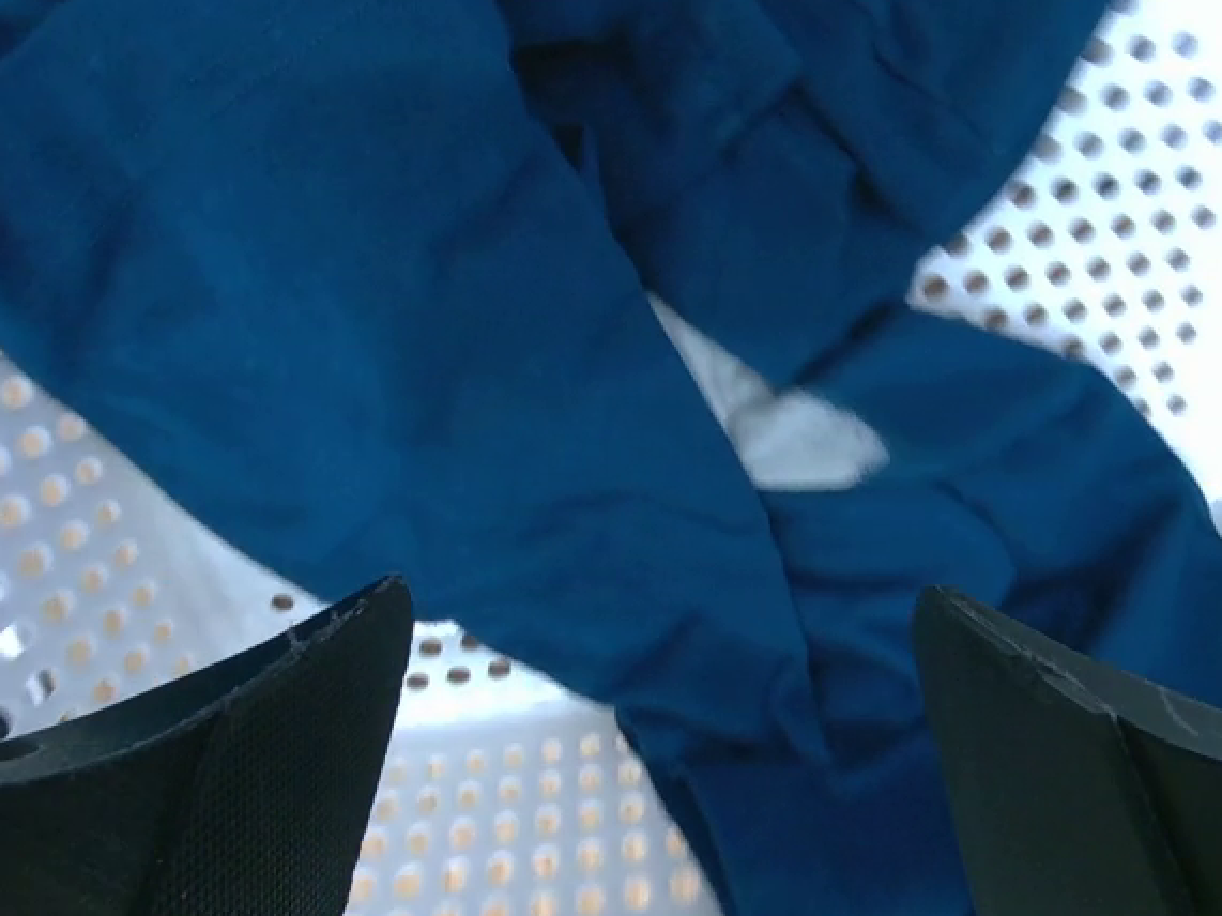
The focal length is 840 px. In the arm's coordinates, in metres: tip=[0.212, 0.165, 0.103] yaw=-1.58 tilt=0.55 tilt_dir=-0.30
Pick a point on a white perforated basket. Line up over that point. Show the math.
White perforated basket: at (1178, 240)
Where the gripper would land: (628, 497)
Offset right in the image ≈ 0.157 m
Offset up in the image ≈ 0.057 m
Image right, in the arm's axes = (cos(yaw), sin(yaw)) = (cos(-1.58), sin(-1.58)) = (-0.009, -1.000)
Image up, in the arm's axes = (-sin(yaw), cos(yaw)) = (1.000, -0.009)
Move = offset right × image right + offset up × image up = 0.157 × (-0.009, -1.000) + 0.057 × (1.000, -0.009) = (0.056, -0.158) m
Goal = tip + move = (0.212, 0.165) + (0.056, -0.158) = (0.268, 0.007) m
Distance to move = √(0.056² + (-0.158)²) = 0.168 m
Lined up already (within 0.02 m)? 0.168 ≥ 0.02, so no
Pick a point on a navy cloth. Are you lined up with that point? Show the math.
Navy cloth: at (334, 236)
Where the gripper would land: (628, 497)
Offset right in the image ≈ -0.057 m
Offset up in the image ≈ 0.060 m
Image right, in the arm's axes = (cos(yaw), sin(yaw)) = (cos(-1.58), sin(-1.58)) = (-0.009, -1.000)
Image up, in the arm's axes = (-sin(yaw), cos(yaw)) = (1.000, -0.009)
Move = offset right × image right + offset up × image up = -0.057 × (-0.009, -1.000) + 0.060 × (1.000, -0.009) = (0.061, 0.056) m
Goal = tip + move = (0.212, 0.165) + (0.061, 0.056) = (0.273, 0.221) m
Distance to move = √(0.061² + 0.056²) = 0.083 m
Lined up (within 0.02 m)? 0.083 ≥ 0.02, so no
